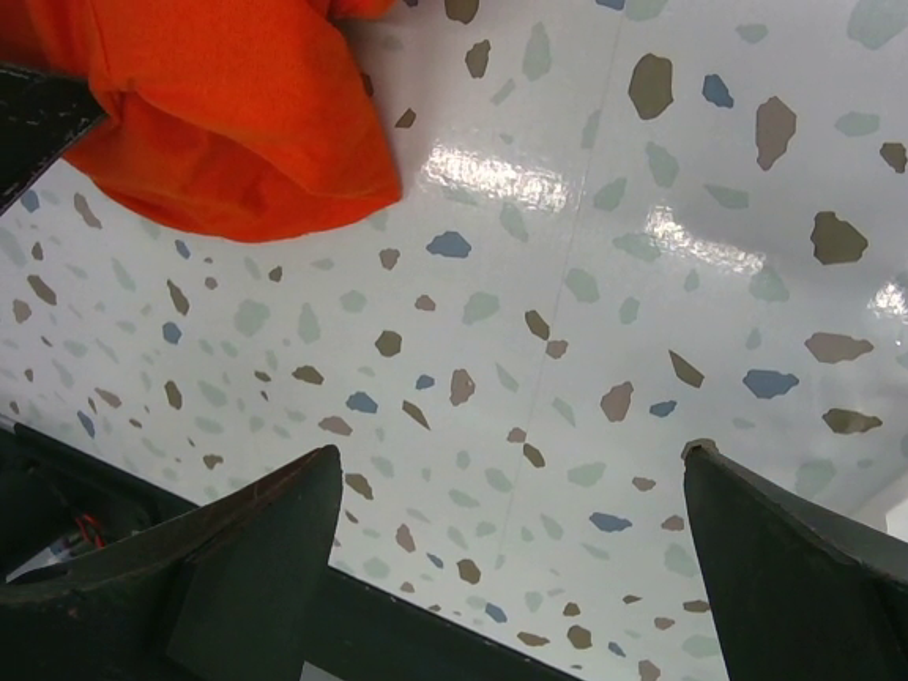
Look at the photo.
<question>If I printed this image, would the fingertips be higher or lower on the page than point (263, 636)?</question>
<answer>Higher</answer>
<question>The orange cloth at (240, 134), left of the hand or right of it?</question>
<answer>Left</answer>
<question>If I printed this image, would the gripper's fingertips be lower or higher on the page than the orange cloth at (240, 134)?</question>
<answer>Lower</answer>
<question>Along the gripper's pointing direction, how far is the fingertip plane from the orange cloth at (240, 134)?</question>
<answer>10.5 centimeters</answer>
